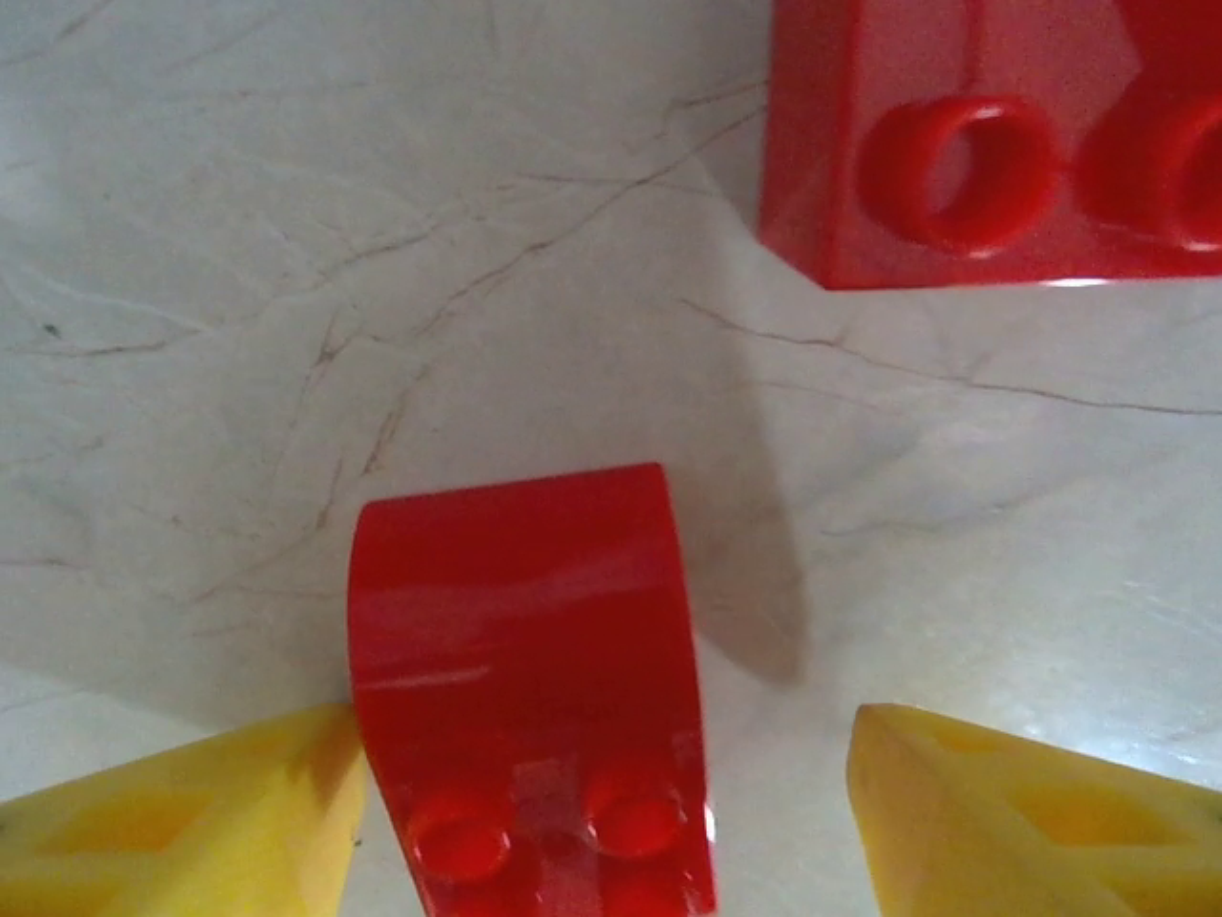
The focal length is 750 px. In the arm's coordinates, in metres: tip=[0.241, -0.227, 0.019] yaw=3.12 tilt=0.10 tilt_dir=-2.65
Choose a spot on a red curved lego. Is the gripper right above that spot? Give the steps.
Red curved lego: pixel (526, 669)
Where the gripper would land: (606, 744)
Offset right in the picture ≈ -0.009 m
Offset up in the picture ≈ 0.026 m
Picture right, in the arm's axes = (cos(yaw), sin(yaw)) = (cos(3.12), sin(3.12)) = (-1.000, 0.022)
Picture up, in the arm's axes = (-sin(yaw), cos(yaw)) = (-0.022, -1.000)
Move = offset right · picture right + offset up · picture up = -0.009 · (-1.000, 0.022) + 0.026 · (-0.022, -1.000) = (0.008, -0.026) m
Target = tip + move = (0.241, -0.227) + (0.008, -0.026) = (0.249, -0.253) m
Length of the move = √(0.008² + (-0.026)²) = 0.027 m
Lined up (within 0.02 m)? 0.027 ≥ 0.02, so no
